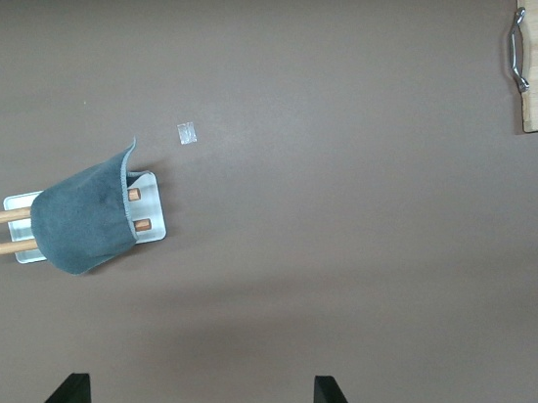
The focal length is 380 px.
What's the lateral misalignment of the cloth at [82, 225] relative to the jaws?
16.5 centimeters to the left
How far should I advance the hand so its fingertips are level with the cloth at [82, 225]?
29.5 centimeters
